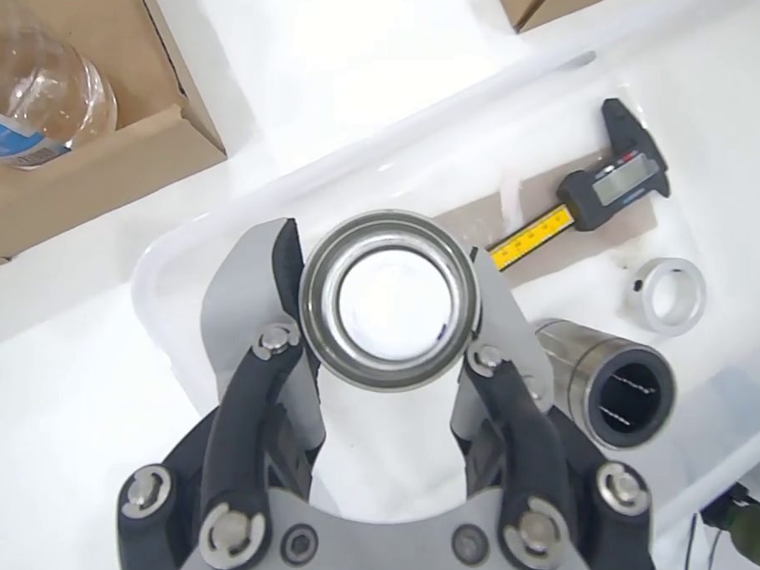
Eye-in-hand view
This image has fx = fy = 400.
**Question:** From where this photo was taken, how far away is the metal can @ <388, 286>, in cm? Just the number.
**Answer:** 10.3

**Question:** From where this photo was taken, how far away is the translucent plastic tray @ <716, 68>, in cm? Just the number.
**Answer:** 27.2

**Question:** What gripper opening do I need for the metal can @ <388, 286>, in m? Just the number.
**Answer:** 0.046

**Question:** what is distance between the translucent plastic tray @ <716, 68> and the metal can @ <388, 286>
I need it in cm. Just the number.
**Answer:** 31.9

